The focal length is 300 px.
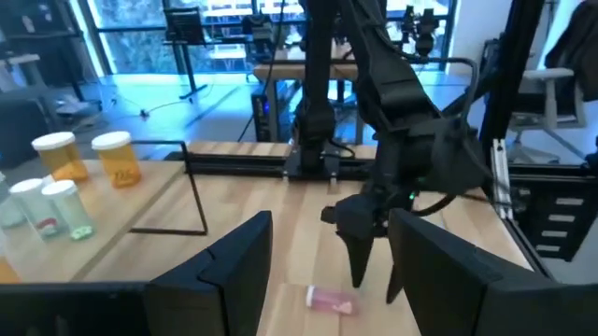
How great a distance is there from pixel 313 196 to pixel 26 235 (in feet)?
1.48

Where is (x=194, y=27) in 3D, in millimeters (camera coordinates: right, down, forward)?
(-1362, -1822, 3816)

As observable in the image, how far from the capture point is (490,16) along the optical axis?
3.63 meters

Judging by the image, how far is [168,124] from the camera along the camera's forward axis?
10.867 feet

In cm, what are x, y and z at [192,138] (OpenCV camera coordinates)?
(-108.0, -31.7, 296.4)

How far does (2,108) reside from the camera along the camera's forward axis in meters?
2.44

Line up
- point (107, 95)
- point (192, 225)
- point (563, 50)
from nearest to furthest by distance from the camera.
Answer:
point (192, 225) → point (563, 50) → point (107, 95)

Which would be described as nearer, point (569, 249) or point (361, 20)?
point (361, 20)

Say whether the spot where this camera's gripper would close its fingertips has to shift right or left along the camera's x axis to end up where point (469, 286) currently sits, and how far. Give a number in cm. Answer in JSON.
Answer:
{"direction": "right", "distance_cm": 2.4}

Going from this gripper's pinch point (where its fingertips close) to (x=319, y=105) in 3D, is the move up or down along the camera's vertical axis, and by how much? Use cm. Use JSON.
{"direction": "up", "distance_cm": 14.7}

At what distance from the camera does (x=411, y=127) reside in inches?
13.38

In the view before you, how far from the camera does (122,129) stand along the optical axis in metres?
3.23

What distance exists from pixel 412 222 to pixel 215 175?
2.266ft

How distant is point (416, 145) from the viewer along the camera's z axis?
0.32 metres

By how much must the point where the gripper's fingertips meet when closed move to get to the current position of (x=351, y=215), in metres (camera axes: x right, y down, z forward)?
(0.045, 0.030, 0.224)

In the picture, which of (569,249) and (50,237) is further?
(569,249)

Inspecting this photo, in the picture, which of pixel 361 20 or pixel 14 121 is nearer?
pixel 361 20

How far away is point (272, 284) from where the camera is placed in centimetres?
44.3

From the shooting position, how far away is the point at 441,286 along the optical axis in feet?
0.24

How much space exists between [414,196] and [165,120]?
3.54m

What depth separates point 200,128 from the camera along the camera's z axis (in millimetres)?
3201

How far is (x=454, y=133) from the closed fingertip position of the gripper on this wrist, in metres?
0.24

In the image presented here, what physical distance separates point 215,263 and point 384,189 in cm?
31.3

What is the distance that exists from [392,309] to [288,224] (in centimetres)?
23.4

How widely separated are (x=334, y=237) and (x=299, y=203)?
0.394 ft

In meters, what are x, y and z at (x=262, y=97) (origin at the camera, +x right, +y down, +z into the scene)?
(-0.352, -0.646, 2.663)

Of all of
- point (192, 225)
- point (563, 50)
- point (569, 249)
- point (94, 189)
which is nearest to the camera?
point (94, 189)
